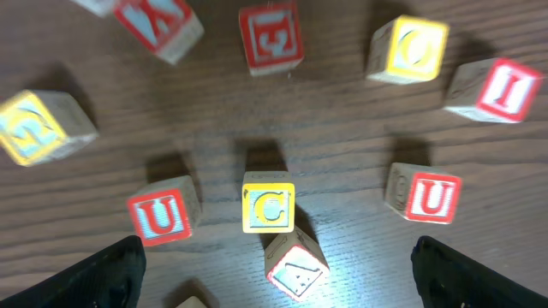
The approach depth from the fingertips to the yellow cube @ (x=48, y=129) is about 6 cm.
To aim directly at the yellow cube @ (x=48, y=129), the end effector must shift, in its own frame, up.
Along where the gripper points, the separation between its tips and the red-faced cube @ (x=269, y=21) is 9 cm.
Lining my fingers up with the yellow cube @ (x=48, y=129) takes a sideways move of 12 cm left.
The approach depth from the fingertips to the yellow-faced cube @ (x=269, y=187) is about 6 cm.
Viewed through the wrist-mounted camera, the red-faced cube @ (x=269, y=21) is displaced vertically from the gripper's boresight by 7 cm up.
